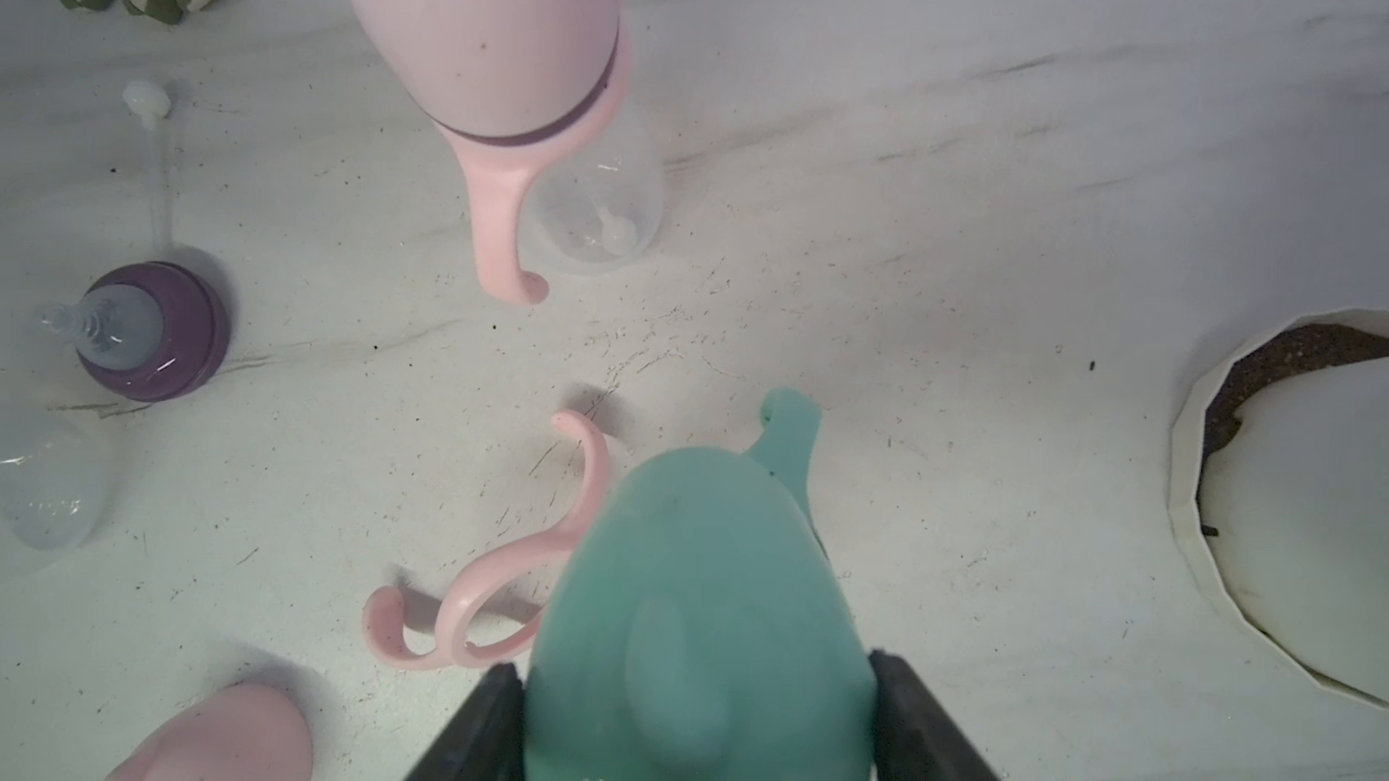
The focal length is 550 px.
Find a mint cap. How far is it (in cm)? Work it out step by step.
Pixel: (698, 562)
Opposite edges: (539, 634), (857, 634)
Span in the image = 857 - 539 = 318 px
Real span: about 5.2 cm
Depth = focal length * real span / span in the image = 550 * 5.2 / 318 = 9.0 cm
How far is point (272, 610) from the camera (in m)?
0.277
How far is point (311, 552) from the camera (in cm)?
28.0
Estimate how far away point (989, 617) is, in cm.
26.5
